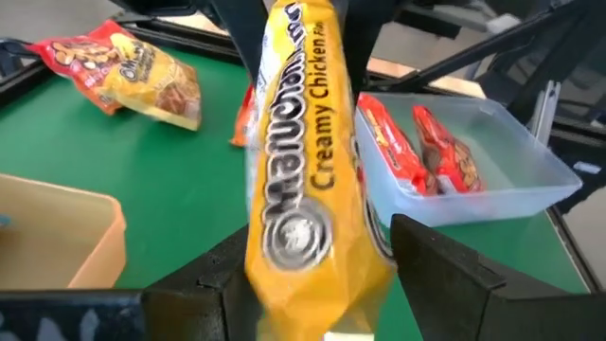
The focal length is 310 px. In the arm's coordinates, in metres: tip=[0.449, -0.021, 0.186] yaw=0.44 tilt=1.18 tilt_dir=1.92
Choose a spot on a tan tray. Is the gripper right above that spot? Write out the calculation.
Tan tray: at (62, 237)
Going straight down, the gripper lands: below the image
Offset right in the image: about -0.195 m
Offset up in the image: about 0.092 m
Image right, in the arm's axes = (cos(yaw), sin(yaw)) = (cos(0.44), sin(0.44)) = (0.905, 0.426)
Image up, in the arm's axes = (-sin(yaw), cos(yaw)) = (-0.426, 0.905)
Move = offset right * image right + offset up * image up = -0.195 * (0.905, 0.426) + 0.092 * (-0.426, 0.905) = (-0.216, 0.000) m
Goal = tip + move = (0.449, -0.021) + (-0.216, 0.000) = (0.233, -0.021) m
Distance to move = sqrt((-0.216)^2 + 0.000^2) = 0.216 m
Lined up (within 0.02 m)? 0.216 >= 0.02, so no
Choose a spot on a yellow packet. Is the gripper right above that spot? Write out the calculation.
Yellow packet: at (150, 81)
Going straight down, the gripper lands: below the image
Offset right in the image: about -0.176 m
Offset up in the image: about 0.273 m
Image right, in the arm's axes = (cos(yaw), sin(yaw)) = (cos(0.44), sin(0.44)) = (0.905, 0.426)
Image up, in the arm's axes = (-sin(yaw), cos(yaw)) = (-0.426, 0.905)
Move = offset right * image right + offset up * image up = -0.176 * (0.905, 0.426) + 0.273 * (-0.426, 0.905) = (-0.276, 0.172) m
Goal = tip + move = (0.449, -0.021) + (-0.276, 0.172) = (0.173, 0.151) m
Distance to move = sqrt((-0.276)^2 + 0.172^2) = 0.325 m
Lined up (within 0.02 m)? 0.325 >= 0.02, so no
